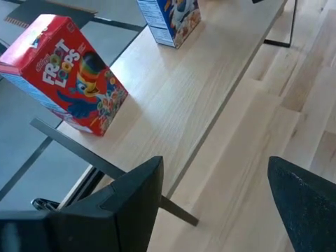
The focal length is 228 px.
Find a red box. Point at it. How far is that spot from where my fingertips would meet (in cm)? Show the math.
Where the fingertips would meet: pixel (219, 167), depth ≈ 11.0 cm
Red box: pixel (65, 73), depth ≈ 22.2 cm
Forward = object depth - fingertip depth = 22.2 - 11.0 = 11.2 cm
Right of the fingertips ≈ -14.2 cm
Down from the fingertips ≈ -7.2 cm
Distance = √(forward² + right² + down²) = √(11.2² + (-14.2)² + (-7.2)²) = 19.5 cm
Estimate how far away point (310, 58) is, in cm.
45.4
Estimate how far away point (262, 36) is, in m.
0.310
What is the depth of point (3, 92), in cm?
213.3
